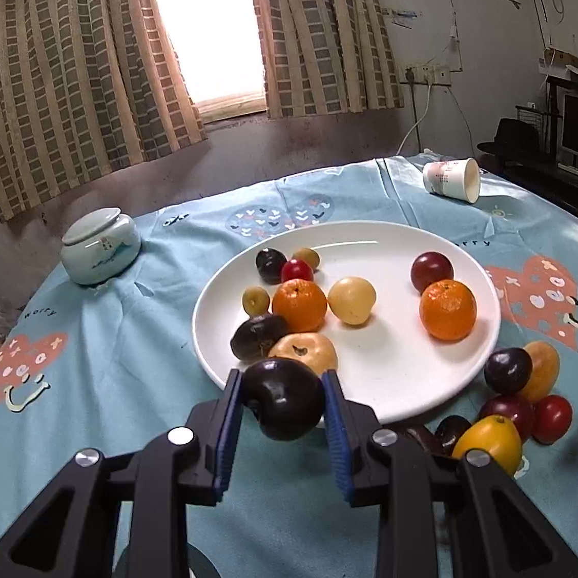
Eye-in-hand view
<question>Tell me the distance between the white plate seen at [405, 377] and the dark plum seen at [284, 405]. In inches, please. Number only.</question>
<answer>5.2</answer>
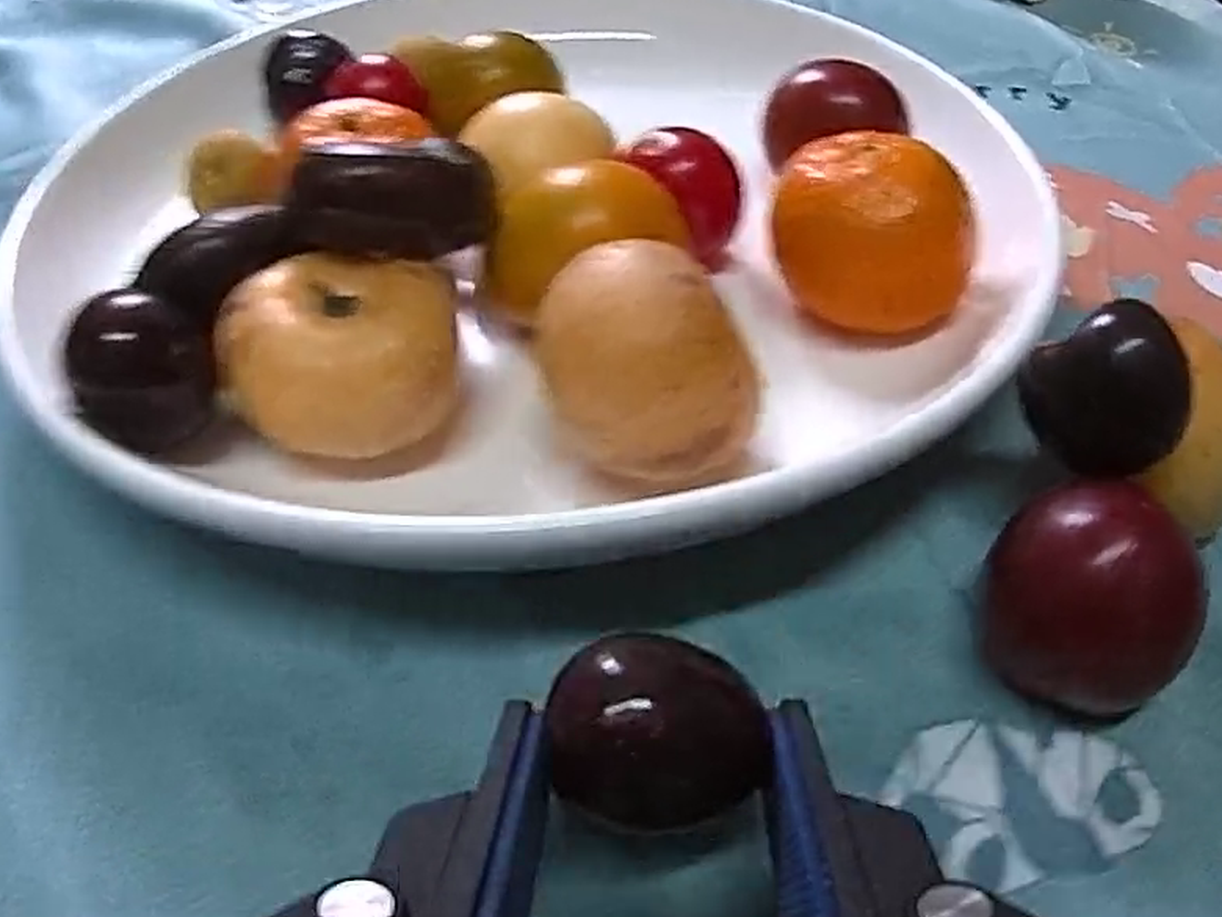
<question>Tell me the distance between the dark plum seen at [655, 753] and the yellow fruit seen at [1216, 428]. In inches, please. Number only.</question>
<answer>4.5</answer>
